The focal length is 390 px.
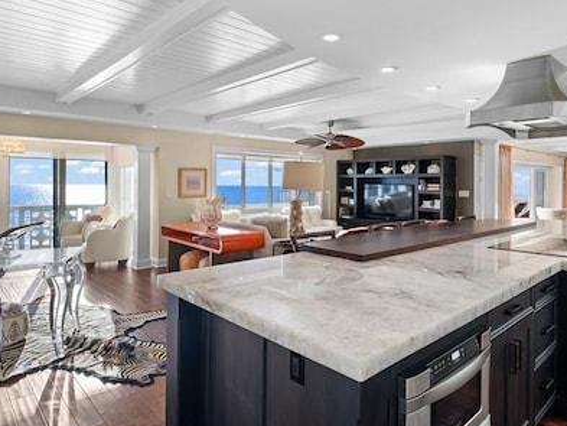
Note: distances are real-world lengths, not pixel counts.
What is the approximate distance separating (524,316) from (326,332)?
46.7 inches

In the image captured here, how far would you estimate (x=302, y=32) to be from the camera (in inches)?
88.6

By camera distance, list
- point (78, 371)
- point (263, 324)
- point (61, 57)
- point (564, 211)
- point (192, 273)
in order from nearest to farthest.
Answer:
1. point (263, 324)
2. point (192, 273)
3. point (78, 371)
4. point (61, 57)
5. point (564, 211)

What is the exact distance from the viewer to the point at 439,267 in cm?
198

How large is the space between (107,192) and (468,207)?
24.5ft

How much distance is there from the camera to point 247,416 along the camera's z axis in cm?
156

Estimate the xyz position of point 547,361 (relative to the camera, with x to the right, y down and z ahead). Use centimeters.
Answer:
(144, 81, 204)

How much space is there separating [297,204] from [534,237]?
1.98m

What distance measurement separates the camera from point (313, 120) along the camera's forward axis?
653cm

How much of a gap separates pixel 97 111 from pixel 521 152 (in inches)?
349

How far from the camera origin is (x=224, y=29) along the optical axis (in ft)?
9.28

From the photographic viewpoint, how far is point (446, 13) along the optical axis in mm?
1918

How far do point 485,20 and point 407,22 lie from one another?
16.3 inches

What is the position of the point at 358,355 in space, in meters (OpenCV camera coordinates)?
(0.19, 0.36, 1.00)

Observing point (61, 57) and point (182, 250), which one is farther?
point (182, 250)

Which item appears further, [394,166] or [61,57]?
[394,166]

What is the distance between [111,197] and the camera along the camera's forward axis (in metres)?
8.73

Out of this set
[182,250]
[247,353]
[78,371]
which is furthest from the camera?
[182,250]

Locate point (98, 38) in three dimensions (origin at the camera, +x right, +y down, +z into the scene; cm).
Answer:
(-138, -134, 307)

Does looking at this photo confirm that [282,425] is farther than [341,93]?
No

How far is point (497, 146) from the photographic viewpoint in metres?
7.34

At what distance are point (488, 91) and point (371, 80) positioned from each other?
3.66 feet

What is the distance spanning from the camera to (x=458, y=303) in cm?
138
